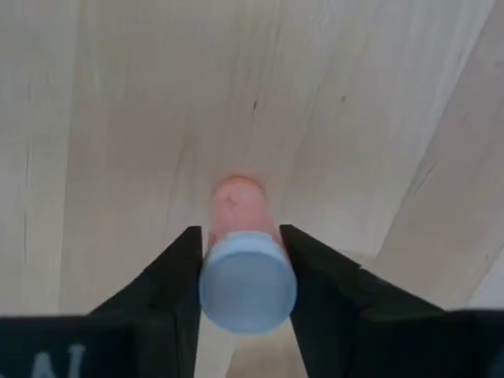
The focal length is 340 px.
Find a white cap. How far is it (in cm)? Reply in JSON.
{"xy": [248, 279], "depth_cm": 8.6}
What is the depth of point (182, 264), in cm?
8.0
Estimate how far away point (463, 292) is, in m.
0.150
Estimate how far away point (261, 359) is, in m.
0.173
